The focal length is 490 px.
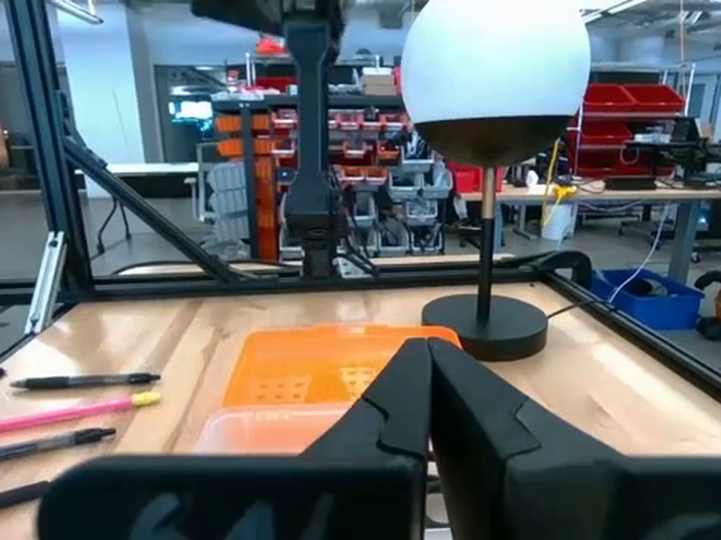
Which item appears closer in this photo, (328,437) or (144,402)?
(328,437)

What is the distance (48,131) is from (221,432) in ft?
1.637

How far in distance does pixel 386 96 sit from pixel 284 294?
1.614 m

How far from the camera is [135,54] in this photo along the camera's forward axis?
4.458 metres

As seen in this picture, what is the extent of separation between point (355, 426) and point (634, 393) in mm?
462

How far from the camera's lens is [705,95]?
4355 mm

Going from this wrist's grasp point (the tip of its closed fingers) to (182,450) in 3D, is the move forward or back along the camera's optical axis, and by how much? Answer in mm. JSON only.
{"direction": "forward", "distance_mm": 274}

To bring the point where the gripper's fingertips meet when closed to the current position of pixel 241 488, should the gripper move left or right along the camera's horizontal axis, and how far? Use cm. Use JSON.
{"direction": "left", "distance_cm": 2.4}

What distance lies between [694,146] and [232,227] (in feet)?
9.225

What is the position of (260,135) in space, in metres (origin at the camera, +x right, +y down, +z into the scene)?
(-0.484, -0.655, 2.409)

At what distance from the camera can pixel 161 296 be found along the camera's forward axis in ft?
2.346

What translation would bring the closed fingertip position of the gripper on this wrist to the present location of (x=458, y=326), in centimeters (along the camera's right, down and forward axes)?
(9.4, 4.3, 42.8)

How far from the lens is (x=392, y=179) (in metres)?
2.149

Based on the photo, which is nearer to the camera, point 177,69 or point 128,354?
point 128,354

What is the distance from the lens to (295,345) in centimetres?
51.4

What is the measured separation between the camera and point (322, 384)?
46.7 cm

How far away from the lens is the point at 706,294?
2330 millimetres

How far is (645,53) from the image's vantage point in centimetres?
432.3

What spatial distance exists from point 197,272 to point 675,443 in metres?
0.644

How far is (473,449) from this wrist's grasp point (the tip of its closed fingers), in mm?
40

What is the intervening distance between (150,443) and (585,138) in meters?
3.630

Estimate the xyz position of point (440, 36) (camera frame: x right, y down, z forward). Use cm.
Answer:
(7.3, -21.2, 44.2)

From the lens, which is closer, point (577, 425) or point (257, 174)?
point (577, 425)

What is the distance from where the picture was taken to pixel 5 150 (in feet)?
14.827

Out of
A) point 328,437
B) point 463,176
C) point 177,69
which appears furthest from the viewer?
point 177,69

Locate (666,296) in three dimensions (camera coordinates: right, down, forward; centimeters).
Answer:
(141.0, 12.1, 219.4)

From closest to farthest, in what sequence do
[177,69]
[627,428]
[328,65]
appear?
1. [627,428]
2. [328,65]
3. [177,69]
